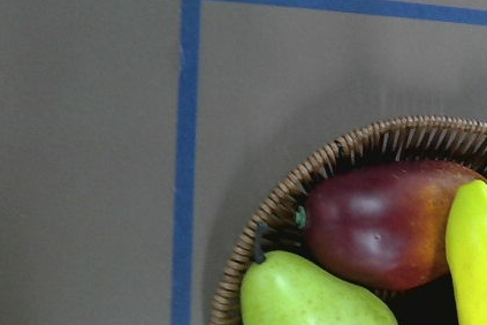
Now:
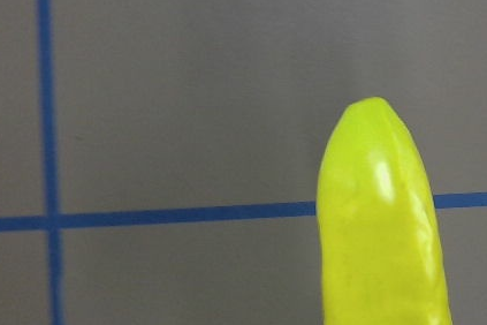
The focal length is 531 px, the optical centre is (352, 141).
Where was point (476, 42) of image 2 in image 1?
out of view
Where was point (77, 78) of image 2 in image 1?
out of view
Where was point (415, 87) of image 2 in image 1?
out of view
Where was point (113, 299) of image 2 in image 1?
out of view
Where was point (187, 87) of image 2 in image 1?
out of view
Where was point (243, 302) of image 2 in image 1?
out of view
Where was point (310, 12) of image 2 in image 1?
out of view
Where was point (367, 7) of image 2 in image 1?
out of view
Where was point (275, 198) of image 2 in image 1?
out of view
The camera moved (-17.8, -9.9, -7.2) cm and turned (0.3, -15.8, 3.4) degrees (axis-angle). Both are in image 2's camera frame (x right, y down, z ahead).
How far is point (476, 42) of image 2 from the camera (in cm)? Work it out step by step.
Match in image 1: out of view, so can't triangulate
Depth by eye ≈ 39.1 cm
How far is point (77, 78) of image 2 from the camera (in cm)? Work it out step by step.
Match in image 1: out of view, so can't triangulate
Depth by eye ≈ 38.0 cm
